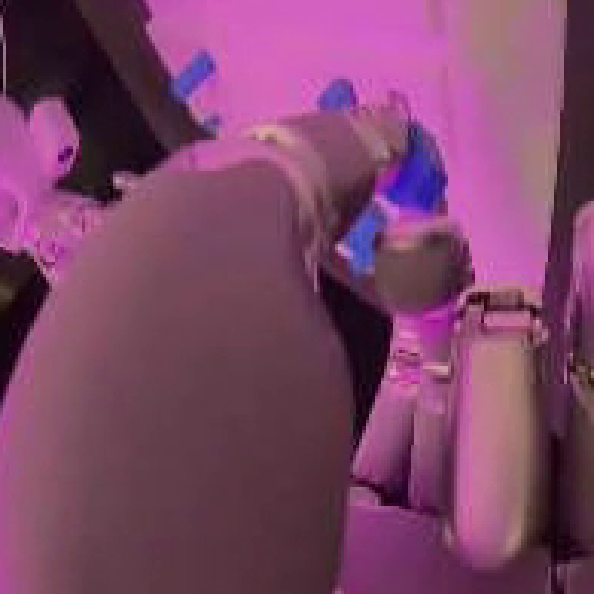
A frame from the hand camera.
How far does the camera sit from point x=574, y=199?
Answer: About 15.3 cm.
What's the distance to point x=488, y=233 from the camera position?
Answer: Depth: 20.7 cm.
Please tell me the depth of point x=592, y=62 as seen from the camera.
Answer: 11.0 cm.
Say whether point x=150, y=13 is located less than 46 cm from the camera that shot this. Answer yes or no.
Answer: yes
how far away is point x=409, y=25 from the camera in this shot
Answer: Looks like 15.2 cm.
